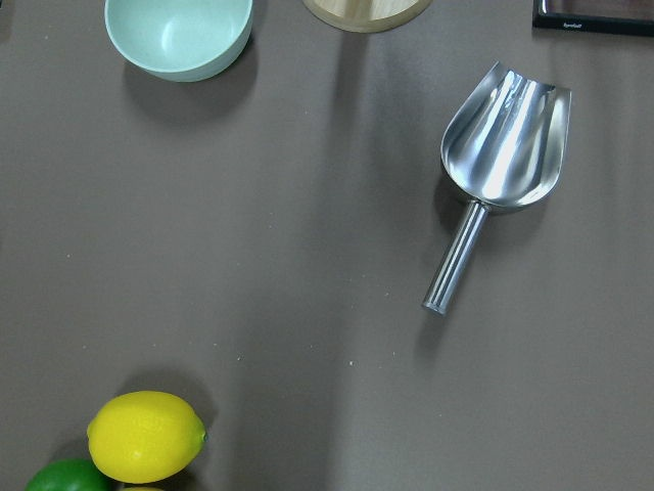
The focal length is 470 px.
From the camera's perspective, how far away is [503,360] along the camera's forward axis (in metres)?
0.395

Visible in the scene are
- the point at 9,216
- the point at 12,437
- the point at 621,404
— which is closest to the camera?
the point at 621,404

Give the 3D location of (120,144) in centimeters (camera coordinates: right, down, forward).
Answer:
(-20.3, -9.7, 46.0)

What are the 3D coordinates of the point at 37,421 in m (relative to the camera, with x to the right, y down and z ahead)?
(-0.258, 0.158, 0.418)

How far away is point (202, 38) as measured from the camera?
0.467m

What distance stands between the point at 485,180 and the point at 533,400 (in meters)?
0.185

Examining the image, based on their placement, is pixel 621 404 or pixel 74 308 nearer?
pixel 621 404

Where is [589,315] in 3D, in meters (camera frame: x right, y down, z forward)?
(0.219, 0.060, 0.396)

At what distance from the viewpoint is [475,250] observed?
41.3cm

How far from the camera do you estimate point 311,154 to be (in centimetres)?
44.2

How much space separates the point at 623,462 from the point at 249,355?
12.43 inches

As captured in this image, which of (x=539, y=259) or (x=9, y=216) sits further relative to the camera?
(x=9, y=216)

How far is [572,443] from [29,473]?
46.1cm

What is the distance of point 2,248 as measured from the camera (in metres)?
0.451

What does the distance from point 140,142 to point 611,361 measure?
0.464 meters

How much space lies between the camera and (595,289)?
0.399 m

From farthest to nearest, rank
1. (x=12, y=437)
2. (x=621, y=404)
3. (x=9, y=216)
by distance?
(x=9, y=216) > (x=12, y=437) > (x=621, y=404)

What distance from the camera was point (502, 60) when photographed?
1.451 feet

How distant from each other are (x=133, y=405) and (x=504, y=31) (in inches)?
18.20

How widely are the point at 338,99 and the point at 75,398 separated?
36.3 cm

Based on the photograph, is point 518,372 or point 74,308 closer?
point 518,372

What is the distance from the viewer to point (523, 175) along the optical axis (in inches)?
15.59

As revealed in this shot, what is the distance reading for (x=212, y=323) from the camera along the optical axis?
0.421 metres
